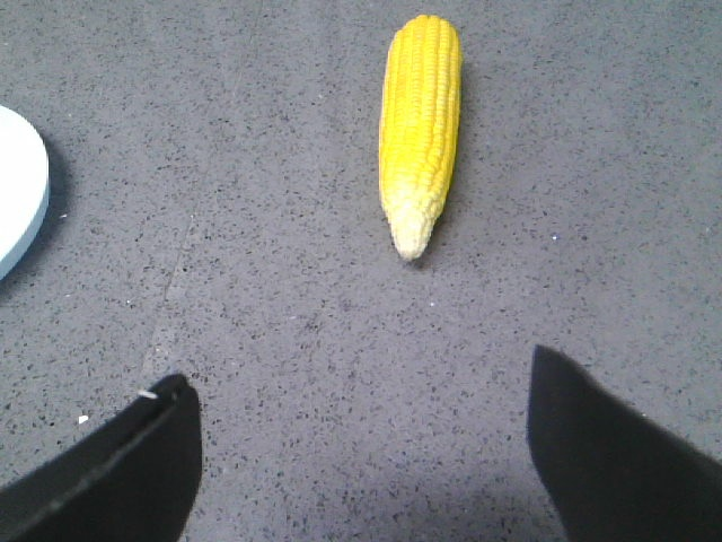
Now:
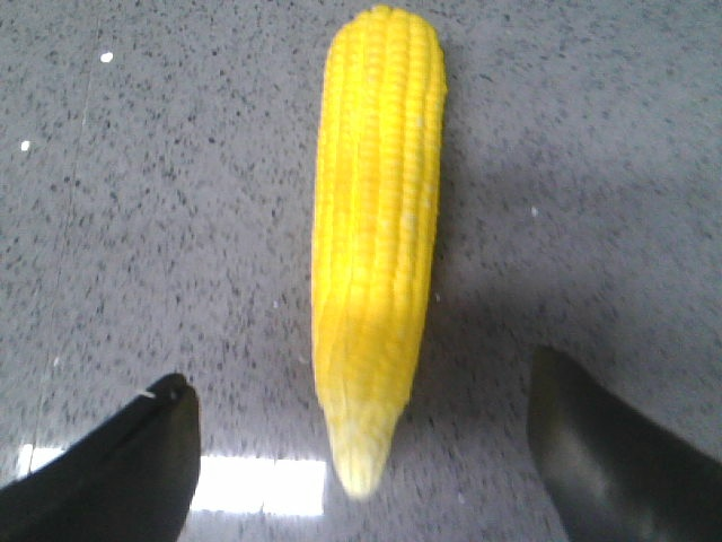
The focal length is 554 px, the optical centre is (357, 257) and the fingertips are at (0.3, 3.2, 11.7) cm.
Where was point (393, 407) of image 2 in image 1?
[434, 196]
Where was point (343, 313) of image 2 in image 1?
[401, 142]
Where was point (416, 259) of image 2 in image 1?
[447, 121]
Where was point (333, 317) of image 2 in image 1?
[395, 147]
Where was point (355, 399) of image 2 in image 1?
[409, 187]
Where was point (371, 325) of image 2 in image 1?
[420, 146]
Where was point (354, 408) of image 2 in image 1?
[409, 192]
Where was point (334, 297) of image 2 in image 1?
[395, 137]
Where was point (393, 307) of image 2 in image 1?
[433, 139]
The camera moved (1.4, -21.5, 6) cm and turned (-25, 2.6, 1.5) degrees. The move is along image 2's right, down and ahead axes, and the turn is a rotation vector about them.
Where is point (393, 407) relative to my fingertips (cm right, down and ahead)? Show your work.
In image 1: (434, 196)
Lens distortion: small
With the camera's turn undone = (434, 196) rotated by (25, -2.6, -1.5) degrees = (413, -81)
Parallax in y = -81 - 407 = -488 px
Pixels from centre = -81 - 257 = -338 px
Depth = (focal length · move down - pixels from centre · move ahead) / parallax = (554 · (-21.5) - (-338) · 6) / (-488) = (-11911 - (-2028)) / (-488) = -9883 / (-488) = 20.3 cm
Right of the camera = (x - centre x) · depth / focal length = (393 - 357) · 20.3 / 554 = 1.3 cm
Down from the camera = (y - centre y) · depth / focal length = (407 - 257) · 20.3 / 554 = 5.5 cm
From the fingertips = (right, down, depth) - fingertips = (1.3, 5.5, 20.3) - (0.3, 3.2, 11.7) = (1.0, 2.3, 8.6) cm
Would the fingertips close on that exact spot? no
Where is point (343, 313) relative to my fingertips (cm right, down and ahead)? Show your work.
In image 1: (401, 142)
Lens distortion: small
With the camera's turn undone = (401, 142) rotated by (25, -2.6, -1.5) degrees = (375, -157)
Parallax in y = -157 - 313 = -470 px
Pixels from centre = -157 - 257 = -414 px
Depth = (focal length · move down - pixels from centre · move ahead) / parallax = (554 · (-21.5) - (-414) · 6) / (-470) = (-11911 - (-2484)) / (-470) = -9427 / (-470) = 20.1 cm
Right of the camera = (x - centre x) · depth / focal length = (343 - 357) · 20.1 / 554 = -0.5 cm
Down from the camera = (y - centre y) · depth / focal length = (313 - 257) · 20.1 / 554 = 2.0 cm
From the fingertips = (right, down, depth) - fingertips = (-0.5, 2.0, 20.1) - (0.3, 3.2, 11.7) = (-0.8, -1.2, 8.4) cm
Would the fingertips close on that exact spot? no
